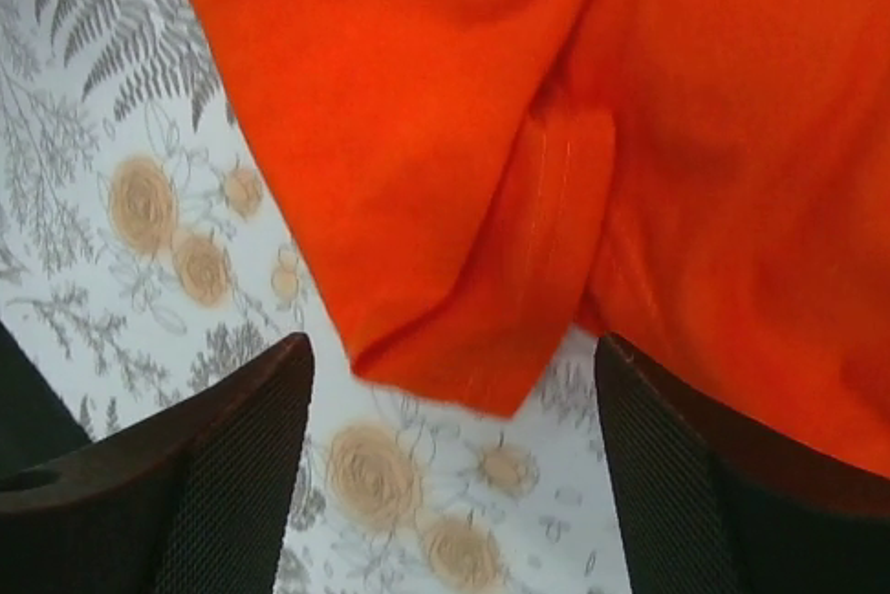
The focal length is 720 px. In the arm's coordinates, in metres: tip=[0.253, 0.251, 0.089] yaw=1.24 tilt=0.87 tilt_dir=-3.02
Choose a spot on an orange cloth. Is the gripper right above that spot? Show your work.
Orange cloth: at (680, 79)
Going straight down, the gripper lands at: (536, 311)
Error right in the picture ≈ 0.035 m
Error up in the picture ≈ 0.059 m
Picture right, in the arm's axes = (cos(yaw), sin(yaw)) = (cos(1.24), sin(1.24)) = (0.325, 0.946)
Picture up, in the arm's axes = (-sin(yaw), cos(yaw)) = (-0.946, 0.325)
Move = error right × picture right + error up × picture up = 0.035 × (0.325, 0.946) + 0.059 × (-0.946, 0.325) = (-0.044, 0.052) m
Goal = tip + move = (0.253, 0.251) + (-0.044, 0.052) = (0.209, 0.303) m
Length of the move = √((-0.044)² + 0.052²) = 0.068 m
Lined up (within 0.02 m)? 0.068 ≥ 0.02, so no
